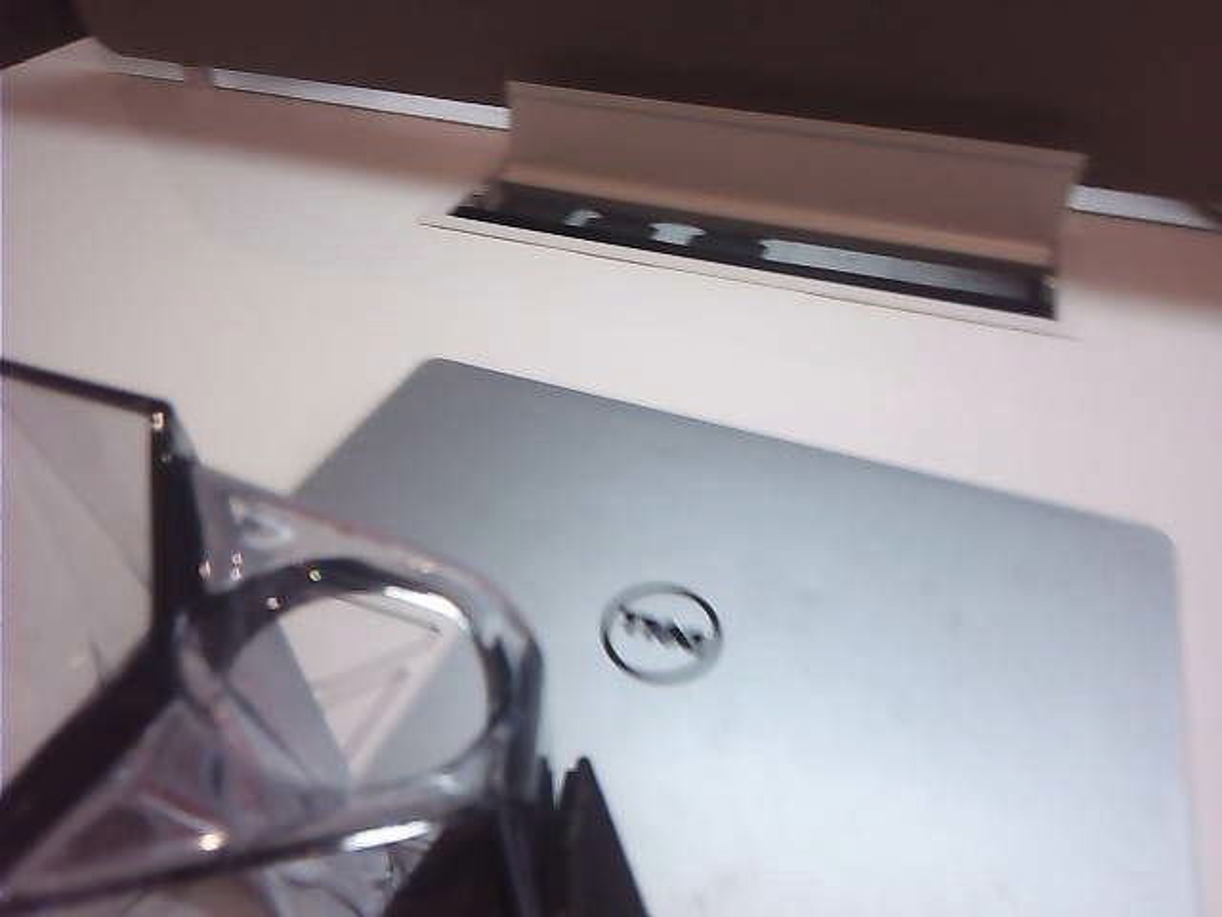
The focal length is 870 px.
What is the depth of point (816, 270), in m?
0.51
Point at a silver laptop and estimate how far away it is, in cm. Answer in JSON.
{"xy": [854, 686], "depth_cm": 27.5}
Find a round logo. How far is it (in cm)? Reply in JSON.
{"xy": [659, 629], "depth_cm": 29.2}
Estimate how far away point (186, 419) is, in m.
0.41
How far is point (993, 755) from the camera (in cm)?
25.8
